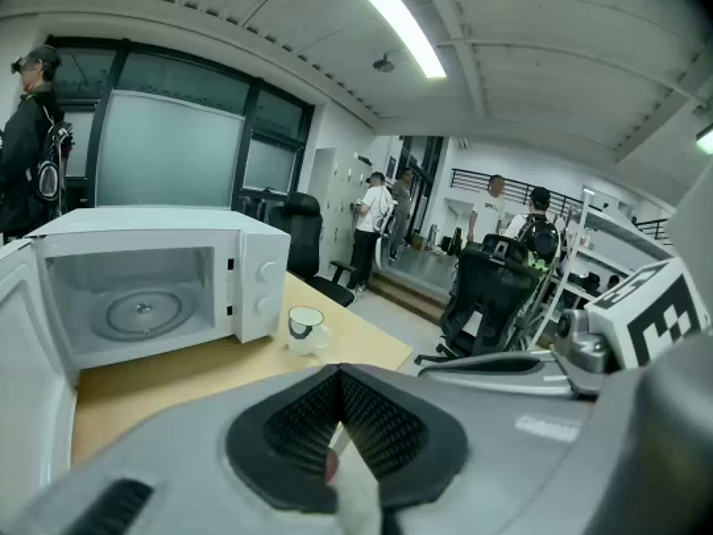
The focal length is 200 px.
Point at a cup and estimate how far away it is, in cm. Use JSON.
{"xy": [310, 335], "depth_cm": 38.2}
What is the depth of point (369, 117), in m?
2.54
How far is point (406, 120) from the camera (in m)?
2.39
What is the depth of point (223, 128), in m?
1.78
